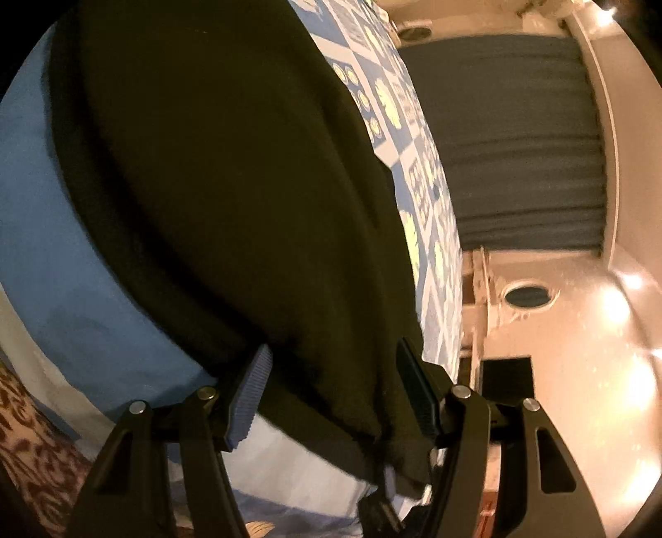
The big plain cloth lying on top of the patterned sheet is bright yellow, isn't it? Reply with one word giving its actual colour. Black
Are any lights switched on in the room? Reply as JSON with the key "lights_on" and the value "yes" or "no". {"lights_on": "yes"}
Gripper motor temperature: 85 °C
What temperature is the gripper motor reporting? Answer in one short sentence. The gripper motor is at 85 °C.
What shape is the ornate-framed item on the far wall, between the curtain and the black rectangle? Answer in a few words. Round or oval
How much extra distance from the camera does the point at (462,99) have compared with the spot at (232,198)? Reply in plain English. I'd say 1.833 metres.
